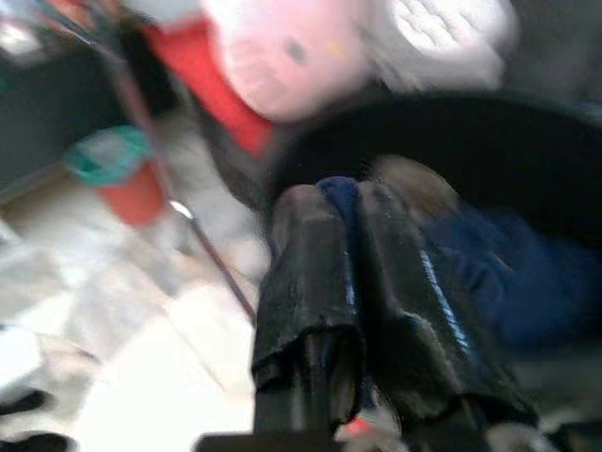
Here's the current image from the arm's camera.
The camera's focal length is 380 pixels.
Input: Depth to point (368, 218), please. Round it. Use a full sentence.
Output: From where the picture was taken, point (368, 218) is about 3 inches away.
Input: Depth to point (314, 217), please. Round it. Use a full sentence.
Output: From where the picture was taken, point (314, 217) is about 3 inches away.
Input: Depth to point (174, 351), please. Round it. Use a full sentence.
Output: From where the picture was taken, point (174, 351) is about 38 inches away.
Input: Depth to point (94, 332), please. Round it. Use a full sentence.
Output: From where the picture was taken, point (94, 332) is about 39 inches away.
